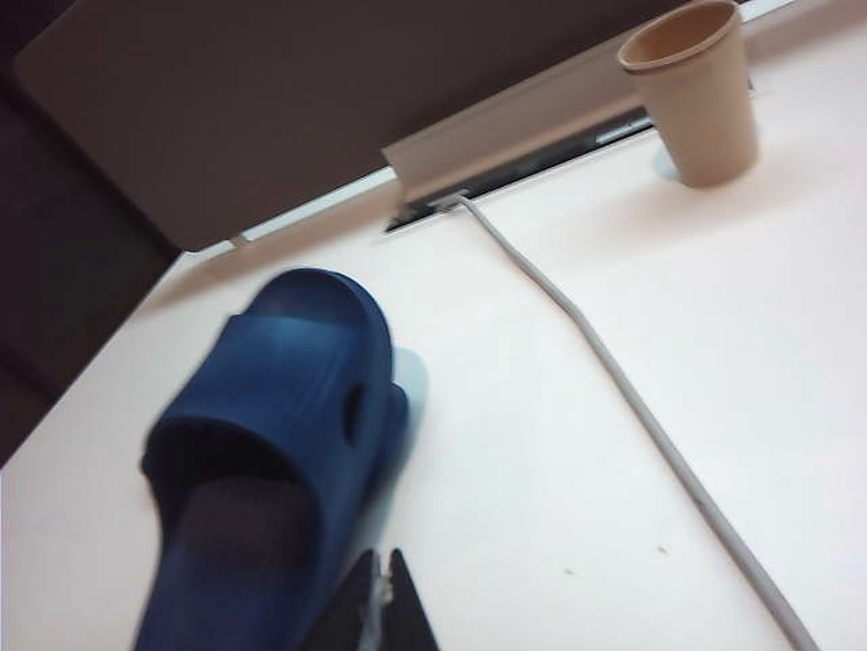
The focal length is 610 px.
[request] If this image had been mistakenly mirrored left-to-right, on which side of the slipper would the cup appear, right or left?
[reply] left
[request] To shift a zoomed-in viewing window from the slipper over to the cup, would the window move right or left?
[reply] right
